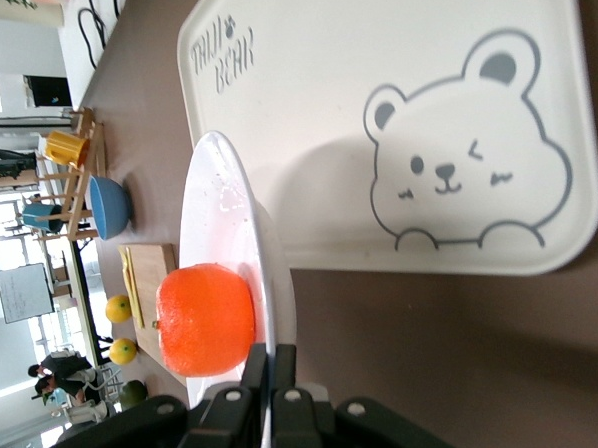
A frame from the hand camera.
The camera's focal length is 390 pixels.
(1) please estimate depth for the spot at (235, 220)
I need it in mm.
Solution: 243 millimetres
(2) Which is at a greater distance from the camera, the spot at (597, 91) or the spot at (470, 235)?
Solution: The spot at (470, 235)
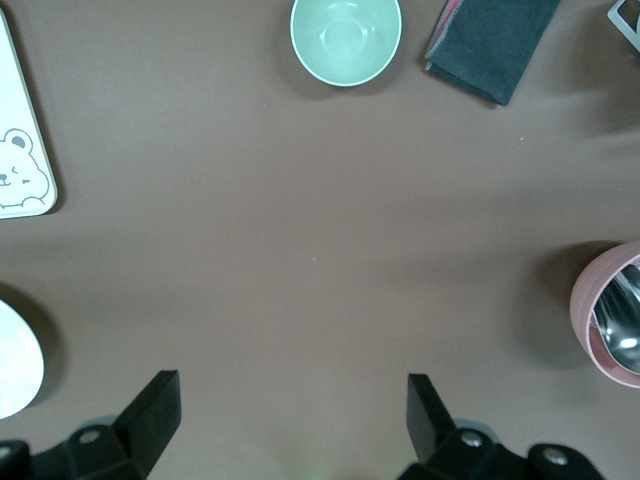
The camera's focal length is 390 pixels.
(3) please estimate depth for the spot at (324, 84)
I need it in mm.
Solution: 481 millimetres
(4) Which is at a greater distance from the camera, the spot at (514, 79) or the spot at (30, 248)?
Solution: The spot at (30, 248)
